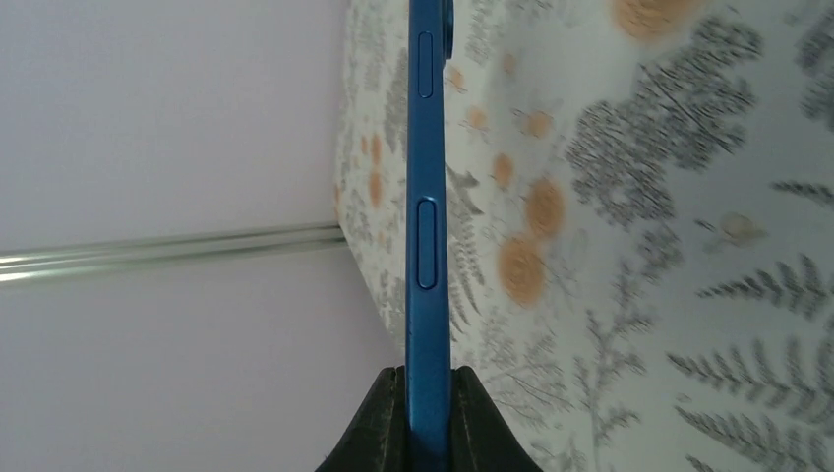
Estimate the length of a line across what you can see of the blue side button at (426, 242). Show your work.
Actual span ≈ 1.7 cm
Opposite edges: (426, 201), (426, 288)
Span in pixels = 288 − 201 = 87 px
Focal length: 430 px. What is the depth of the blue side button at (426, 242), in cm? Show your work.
Distance from the camera = focal length × actual span / span in pixels = 430 × 1.7 / 87 = 8.4 cm
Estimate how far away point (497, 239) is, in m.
0.26
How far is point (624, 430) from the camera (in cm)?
18.2
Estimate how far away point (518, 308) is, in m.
0.24
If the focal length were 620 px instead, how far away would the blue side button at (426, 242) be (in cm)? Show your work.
Distance from the camera = focal length × actual span / span in pixels = 620 × 1.7 / 87 = 12.1 cm
